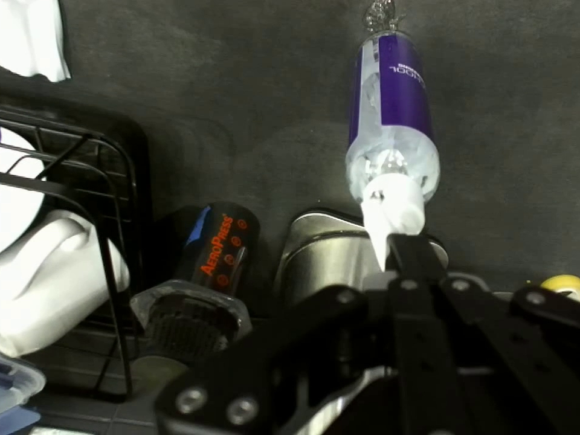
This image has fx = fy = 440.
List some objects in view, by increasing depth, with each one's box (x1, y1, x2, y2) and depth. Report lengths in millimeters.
1. black AeroPress coffee maker: [130, 202, 260, 385], 341 mm
2. stainless steel container: [276, 210, 448, 308], 430 mm

